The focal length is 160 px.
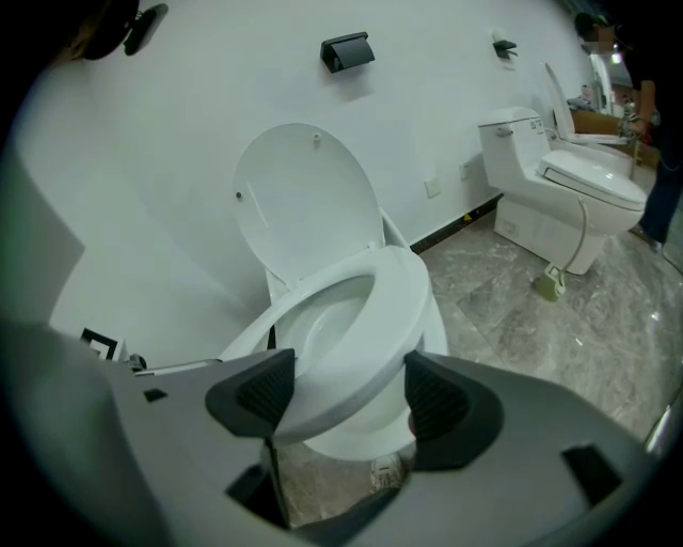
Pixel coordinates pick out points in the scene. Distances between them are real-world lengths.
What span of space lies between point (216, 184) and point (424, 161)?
945mm

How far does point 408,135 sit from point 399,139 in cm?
4.9

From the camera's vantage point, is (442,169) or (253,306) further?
(253,306)

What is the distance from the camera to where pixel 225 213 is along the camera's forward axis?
0.598 m

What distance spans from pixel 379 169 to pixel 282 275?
599mm

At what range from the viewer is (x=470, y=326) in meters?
0.541

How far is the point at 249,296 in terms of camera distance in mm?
868

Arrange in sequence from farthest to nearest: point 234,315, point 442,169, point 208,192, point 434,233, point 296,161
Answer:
point 434,233 → point 234,315 → point 442,169 → point 208,192 → point 296,161

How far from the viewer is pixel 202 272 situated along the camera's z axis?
0.693 metres

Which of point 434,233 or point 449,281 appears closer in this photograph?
point 449,281

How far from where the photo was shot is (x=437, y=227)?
0.865 meters

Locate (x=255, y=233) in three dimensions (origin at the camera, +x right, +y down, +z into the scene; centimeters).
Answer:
(-25.9, -10.7, 40.8)

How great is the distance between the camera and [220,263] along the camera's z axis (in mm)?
718

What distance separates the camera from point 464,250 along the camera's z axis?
79.5 centimetres

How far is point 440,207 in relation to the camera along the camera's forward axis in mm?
799

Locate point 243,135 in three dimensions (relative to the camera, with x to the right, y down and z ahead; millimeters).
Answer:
(-406, -532, 449)

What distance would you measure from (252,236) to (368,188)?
33.6 centimetres

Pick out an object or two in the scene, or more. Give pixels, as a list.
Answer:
- seat (390, 311)
